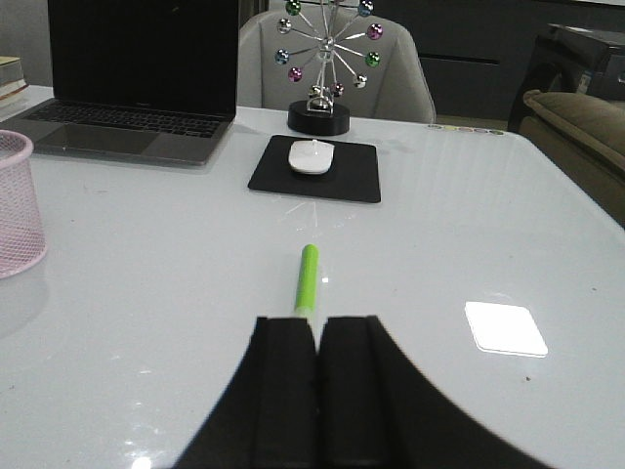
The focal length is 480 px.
* **lens-to-spot at pixel (442, 433) distance:** 0.074 m.
* **the spot at pixel (31, 454)/the spot at pixel (267, 263) farther from lens:** The spot at pixel (267, 263).
* **the spot at pixel (263, 215) camera distance:** 0.527 m.
* **the spot at pixel (135, 177) camera distance:** 0.584 m.
* **the spot at pixel (267, 263)–the spot at pixel (135, 177) distance:** 0.238 m.
